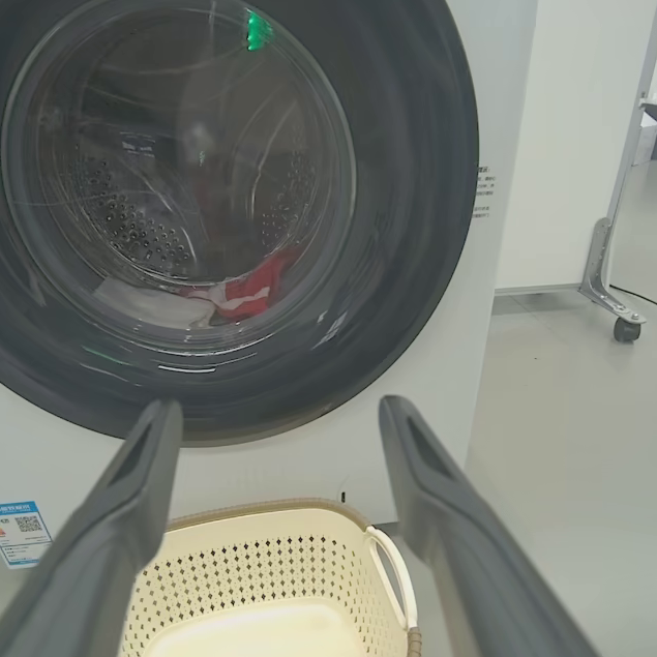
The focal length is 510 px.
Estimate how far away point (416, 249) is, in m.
0.40
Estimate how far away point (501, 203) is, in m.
0.44
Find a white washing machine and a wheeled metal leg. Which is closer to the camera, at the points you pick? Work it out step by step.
White washing machine: pixel (70, 248), depth ≈ 46.3 cm
Wheeled metal leg: pixel (595, 290), depth ≈ 114.4 cm
Depths: 46.3 < 114.4
Closer to the camera: white washing machine
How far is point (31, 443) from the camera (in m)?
0.52
